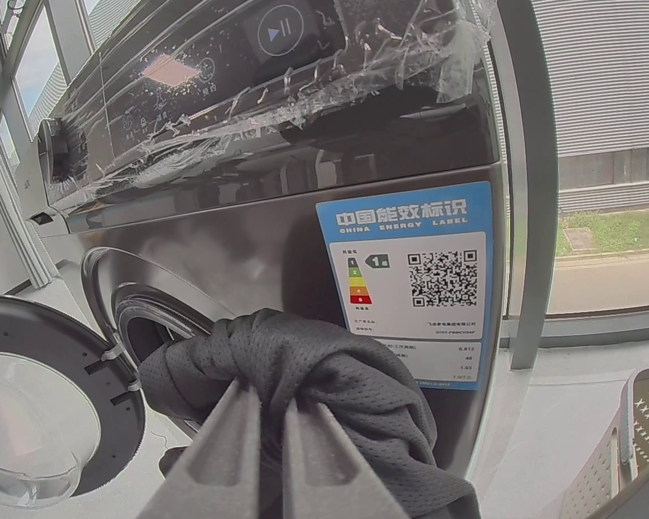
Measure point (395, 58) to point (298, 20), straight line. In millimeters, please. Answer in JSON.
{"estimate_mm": 37}
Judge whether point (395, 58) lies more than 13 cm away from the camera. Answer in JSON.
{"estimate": false}
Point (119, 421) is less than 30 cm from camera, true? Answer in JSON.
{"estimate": false}
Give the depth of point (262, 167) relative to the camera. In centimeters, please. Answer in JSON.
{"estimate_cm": 12.0}
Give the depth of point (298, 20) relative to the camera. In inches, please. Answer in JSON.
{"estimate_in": 3.1}
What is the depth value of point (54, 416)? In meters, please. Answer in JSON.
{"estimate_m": 0.325}
